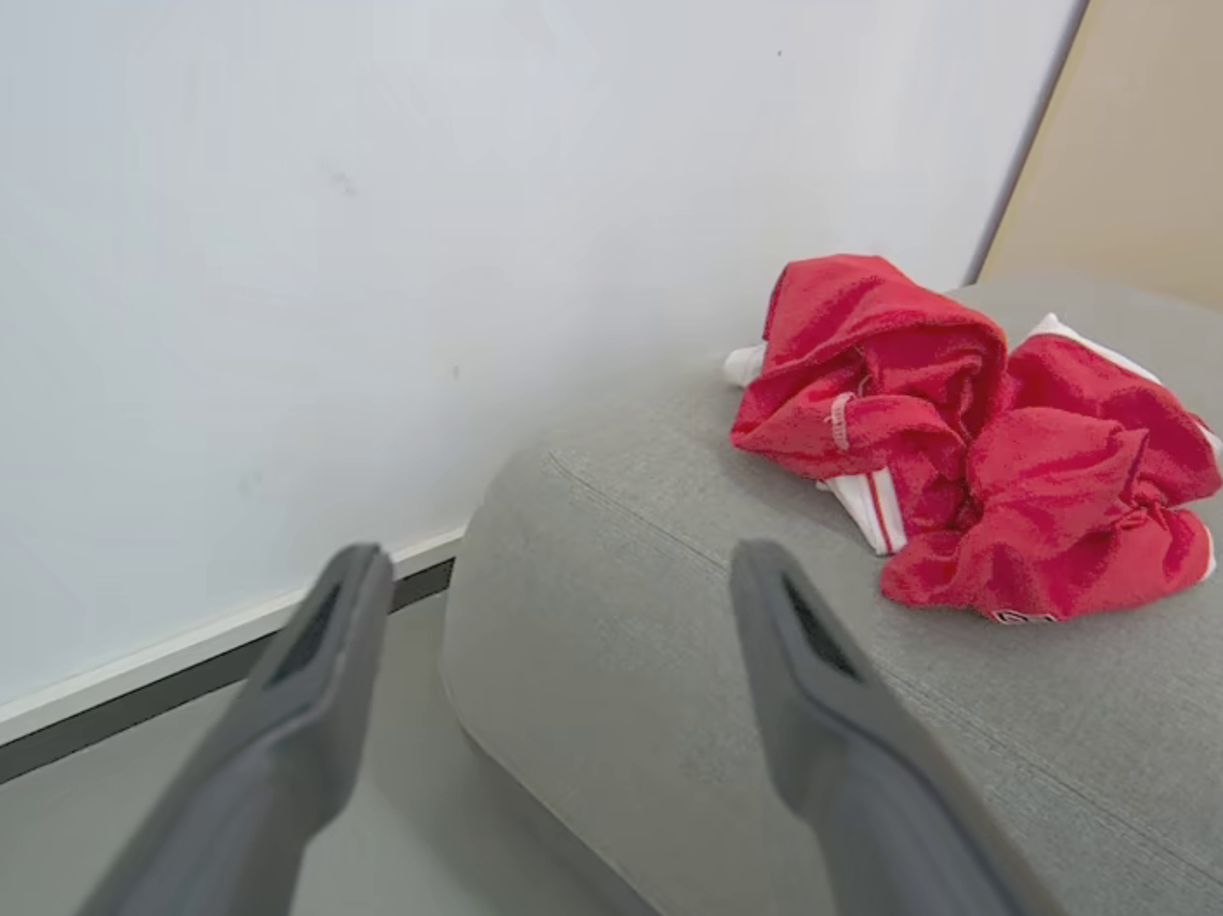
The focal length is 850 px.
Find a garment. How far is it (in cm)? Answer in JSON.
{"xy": [1013, 469], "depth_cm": 40.9}
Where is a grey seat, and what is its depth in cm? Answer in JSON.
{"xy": [1213, 743], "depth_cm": 36.6}
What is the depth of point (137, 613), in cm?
66.3
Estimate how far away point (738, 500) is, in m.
0.486
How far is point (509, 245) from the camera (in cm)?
75.3
